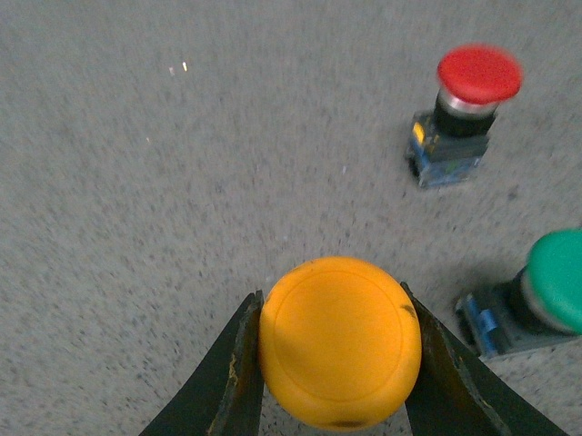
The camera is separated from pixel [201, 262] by 212 millimetres.
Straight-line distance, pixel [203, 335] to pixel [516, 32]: 352 millimetres.
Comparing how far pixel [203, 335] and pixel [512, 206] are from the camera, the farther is pixel [512, 206].
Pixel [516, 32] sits 312 millimetres from the camera.
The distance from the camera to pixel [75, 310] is 200 millimetres.
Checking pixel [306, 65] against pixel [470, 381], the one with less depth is pixel [470, 381].
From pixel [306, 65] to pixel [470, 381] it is 284 millimetres.
